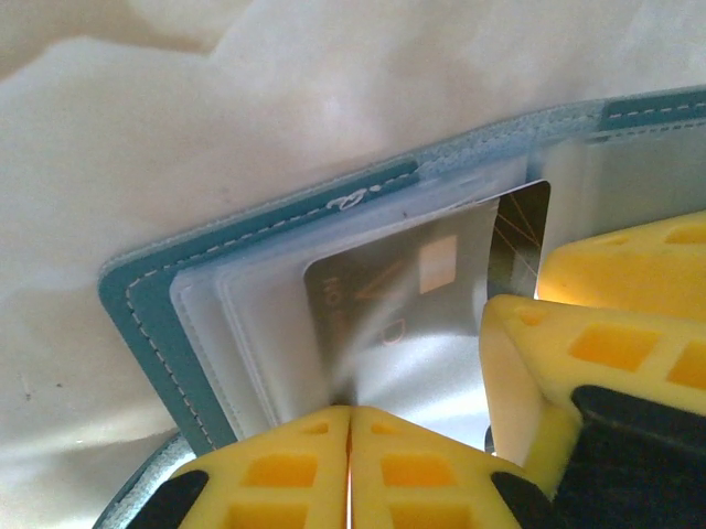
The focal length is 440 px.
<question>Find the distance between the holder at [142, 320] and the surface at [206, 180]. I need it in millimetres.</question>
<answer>Approximately 25 millimetres.</answer>
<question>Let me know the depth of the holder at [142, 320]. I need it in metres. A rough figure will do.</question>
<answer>I'd estimate 0.07 metres.</answer>
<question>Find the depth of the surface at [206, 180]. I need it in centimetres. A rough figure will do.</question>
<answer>It's 7 centimetres away.</answer>
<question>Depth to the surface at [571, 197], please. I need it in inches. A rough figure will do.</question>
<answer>Close to 4 inches.</answer>
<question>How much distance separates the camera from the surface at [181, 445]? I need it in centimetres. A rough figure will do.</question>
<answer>That's 9 centimetres.</answer>
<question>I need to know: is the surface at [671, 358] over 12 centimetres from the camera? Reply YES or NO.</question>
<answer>NO</answer>
